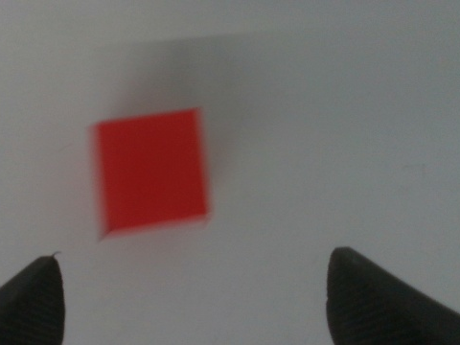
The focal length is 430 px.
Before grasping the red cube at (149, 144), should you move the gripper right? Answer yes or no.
No.

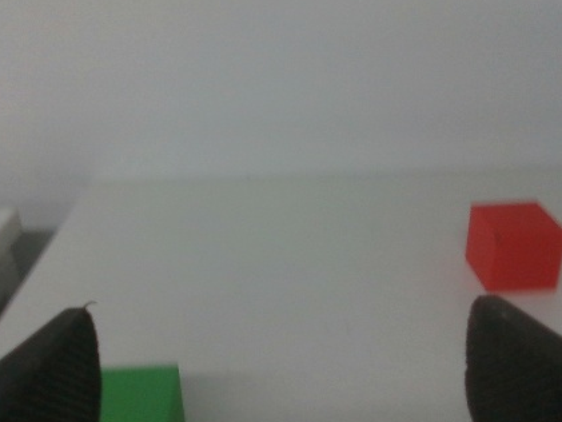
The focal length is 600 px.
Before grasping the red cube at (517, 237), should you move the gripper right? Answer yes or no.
Yes.

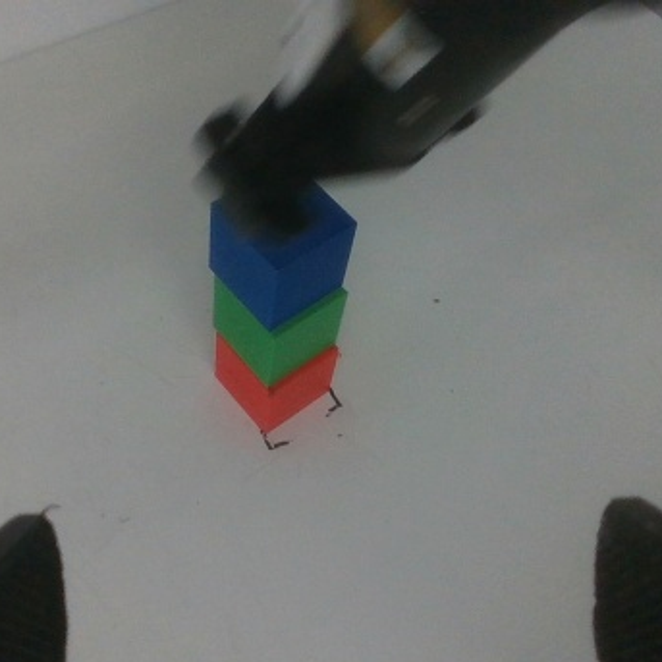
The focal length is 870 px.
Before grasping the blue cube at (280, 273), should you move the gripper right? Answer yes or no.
No.

